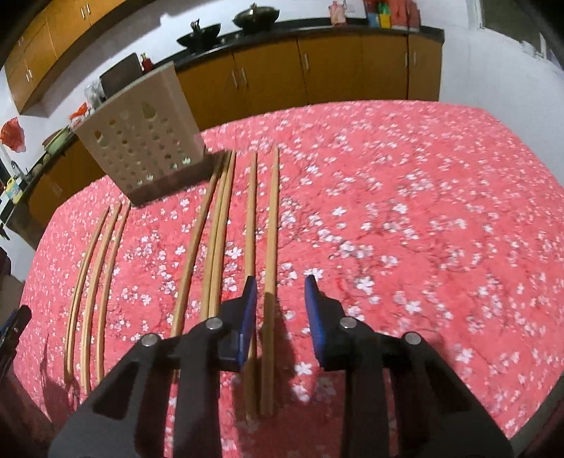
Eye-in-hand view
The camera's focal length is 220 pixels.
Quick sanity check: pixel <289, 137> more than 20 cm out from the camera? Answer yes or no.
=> Yes
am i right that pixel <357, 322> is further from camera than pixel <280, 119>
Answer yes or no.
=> No
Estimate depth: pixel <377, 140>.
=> About 23.7 cm
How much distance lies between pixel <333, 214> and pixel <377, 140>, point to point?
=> About 14.0 cm
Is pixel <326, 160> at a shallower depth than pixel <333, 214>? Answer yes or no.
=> No
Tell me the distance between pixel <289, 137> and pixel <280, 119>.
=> About 6.5 cm
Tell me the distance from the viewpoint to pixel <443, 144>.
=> About 21.7 cm
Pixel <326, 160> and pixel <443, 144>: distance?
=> About 17.6 cm
